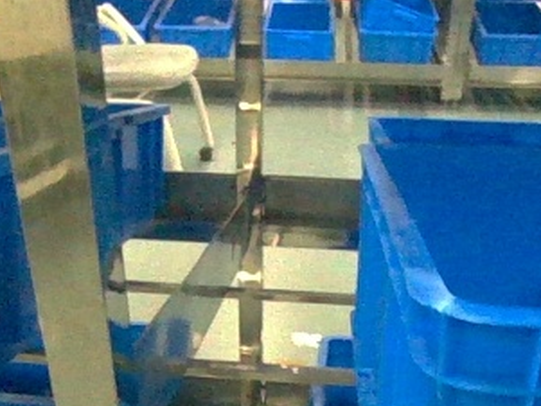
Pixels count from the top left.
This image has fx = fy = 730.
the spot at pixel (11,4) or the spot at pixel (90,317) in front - the spot at pixel (11,4)
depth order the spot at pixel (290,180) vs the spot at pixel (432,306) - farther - the spot at pixel (290,180)
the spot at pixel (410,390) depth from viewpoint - 29.8 centimetres
